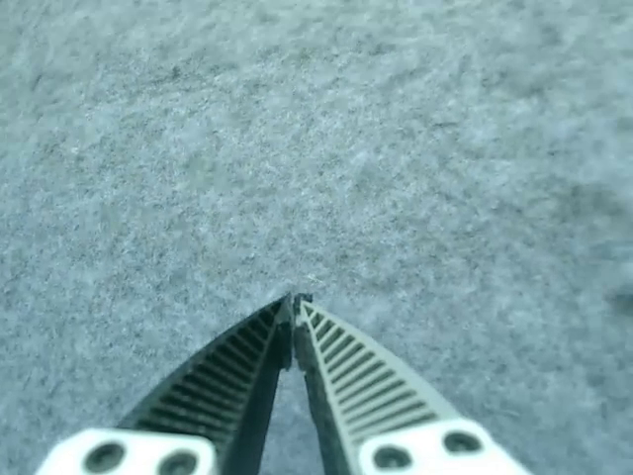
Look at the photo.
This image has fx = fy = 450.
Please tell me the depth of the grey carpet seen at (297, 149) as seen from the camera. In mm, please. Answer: approx. 175 millimeters
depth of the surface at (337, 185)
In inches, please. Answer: approx. 6.5 inches
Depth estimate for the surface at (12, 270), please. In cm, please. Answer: approx. 21.3 centimeters
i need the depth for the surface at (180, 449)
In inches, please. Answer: approx. 2.8 inches
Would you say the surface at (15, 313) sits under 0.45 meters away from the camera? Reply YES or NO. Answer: YES
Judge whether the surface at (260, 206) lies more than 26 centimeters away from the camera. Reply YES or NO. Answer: NO
